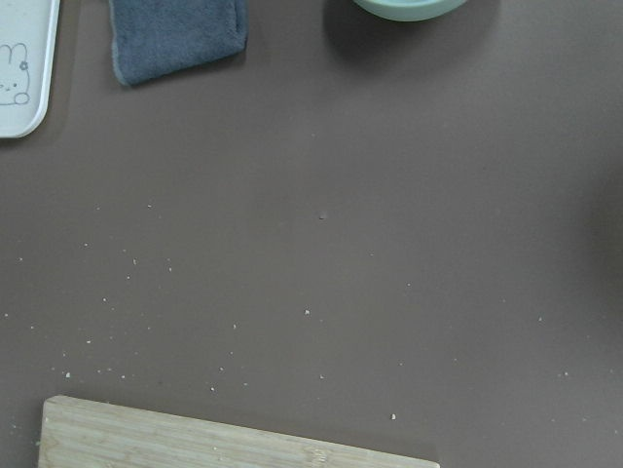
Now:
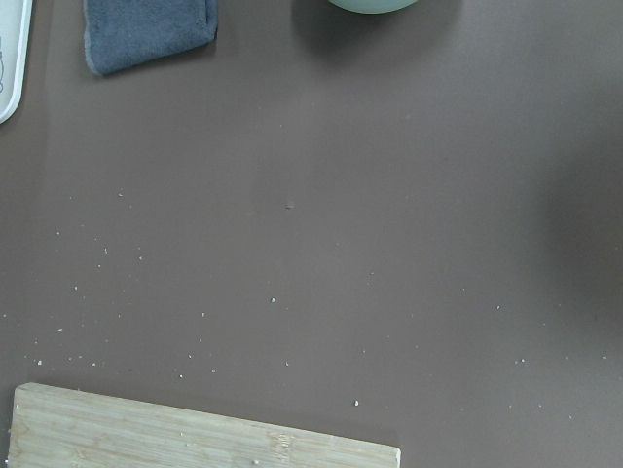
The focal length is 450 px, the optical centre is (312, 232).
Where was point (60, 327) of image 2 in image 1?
[89, 339]
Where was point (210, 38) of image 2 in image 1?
[241, 47]
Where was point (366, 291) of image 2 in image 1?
[402, 302]
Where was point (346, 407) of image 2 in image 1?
[383, 421]
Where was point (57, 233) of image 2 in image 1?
[86, 244]
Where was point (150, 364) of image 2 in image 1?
[181, 376]
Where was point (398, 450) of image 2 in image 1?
[437, 465]
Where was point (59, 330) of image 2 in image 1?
[88, 342]
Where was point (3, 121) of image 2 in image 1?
[29, 132]
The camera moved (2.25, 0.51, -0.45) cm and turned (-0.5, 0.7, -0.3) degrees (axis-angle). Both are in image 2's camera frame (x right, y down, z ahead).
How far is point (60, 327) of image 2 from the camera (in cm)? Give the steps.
Match in image 1: (89, 339)
Lens distortion: small
Without the rotation = (89, 339) rotated by (0.5, -0.7, 0.3) degrees = (82, 334)
Parallax in x = 82 - 60 = 22 px
Pixels from centre = 82 - 312 = -230 px
Depth = (focal length · move right - pixels from centre · move ahead) / parallax = (450 · 2.25 - (-230) · (-0.45)) / 22 = (1012.5 - 103.5) / 22 = 909 / 22 = 41.3 cm
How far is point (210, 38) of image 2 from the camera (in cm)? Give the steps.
Match in image 1: (241, 47)
Lens distortion: small
Without the rotation = (241, 47) rotated by (0.5, -0.7, 0.3) degrees = (236, 42)
Parallax in x = 236 - 210 = 26 px
Pixels from centre = 236 - 312 = -76 px
Depth = (focal length · move right - pixels from centre · move ahead) / parallax = (450 · 2.25 - (-76) · (-0.45)) / 26 = (1012.5 - 34.2) / 26 = 978.3 / 26 = 37.6 cm
